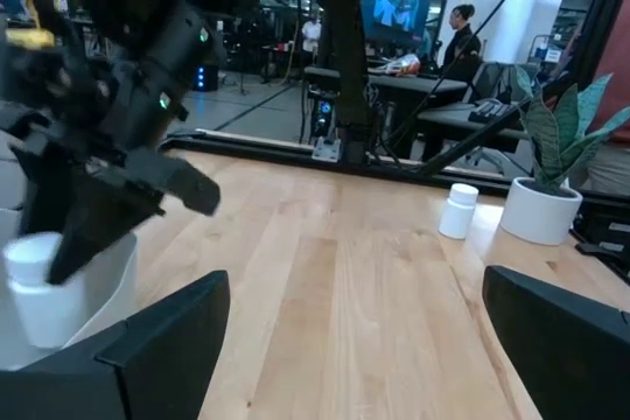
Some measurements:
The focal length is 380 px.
To push the white cap at (29, 251) out of the shot without it ever being centred, should the camera turn left or right?
right
With the picture turned half a revolution, where would the gripper lie relative to the white cap at (29, 251), left or right?
left
